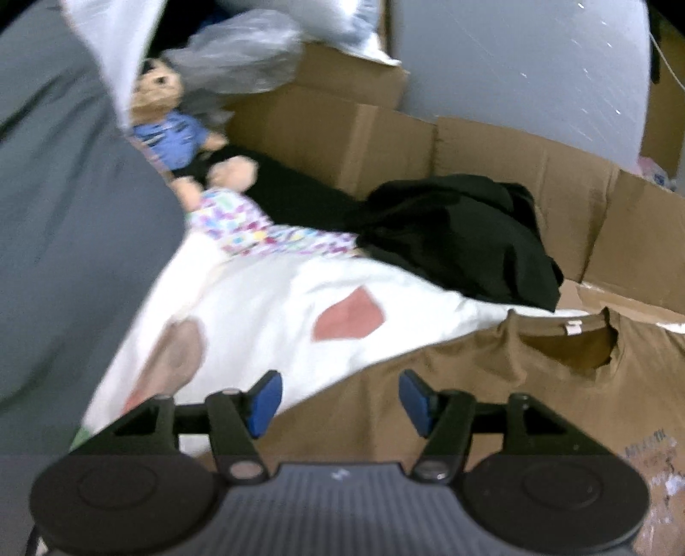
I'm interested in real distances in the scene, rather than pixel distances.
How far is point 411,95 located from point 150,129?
1.255ft

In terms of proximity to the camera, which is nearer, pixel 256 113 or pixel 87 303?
pixel 87 303

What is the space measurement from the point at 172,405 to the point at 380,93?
1.467 feet

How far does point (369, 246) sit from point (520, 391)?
0.247m

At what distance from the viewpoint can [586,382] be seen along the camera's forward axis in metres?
0.261

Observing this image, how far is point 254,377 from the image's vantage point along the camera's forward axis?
253 millimetres

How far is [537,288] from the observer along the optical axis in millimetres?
358

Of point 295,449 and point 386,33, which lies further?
point 386,33

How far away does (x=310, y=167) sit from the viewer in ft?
1.577

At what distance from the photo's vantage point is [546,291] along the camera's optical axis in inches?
14.11

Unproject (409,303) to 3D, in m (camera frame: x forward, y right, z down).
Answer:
(0.323, 0.072, 0.002)

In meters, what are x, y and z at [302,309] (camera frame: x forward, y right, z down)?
(0.293, -0.035, 0.008)

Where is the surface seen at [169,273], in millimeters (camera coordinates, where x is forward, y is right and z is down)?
(280, -168, -28)

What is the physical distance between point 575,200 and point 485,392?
345 mm

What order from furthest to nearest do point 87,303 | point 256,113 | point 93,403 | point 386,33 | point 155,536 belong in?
point 256,113, point 386,33, point 93,403, point 87,303, point 155,536

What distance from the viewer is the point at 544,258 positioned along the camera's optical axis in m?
0.378

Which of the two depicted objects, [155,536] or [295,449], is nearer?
[155,536]

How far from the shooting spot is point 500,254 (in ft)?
1.148

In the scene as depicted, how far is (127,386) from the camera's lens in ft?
0.775

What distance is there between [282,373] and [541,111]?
0.491 m

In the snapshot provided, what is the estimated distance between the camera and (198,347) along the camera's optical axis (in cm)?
26.4

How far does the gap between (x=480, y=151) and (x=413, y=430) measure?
390mm

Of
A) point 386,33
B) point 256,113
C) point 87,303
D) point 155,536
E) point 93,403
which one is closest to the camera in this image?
point 155,536
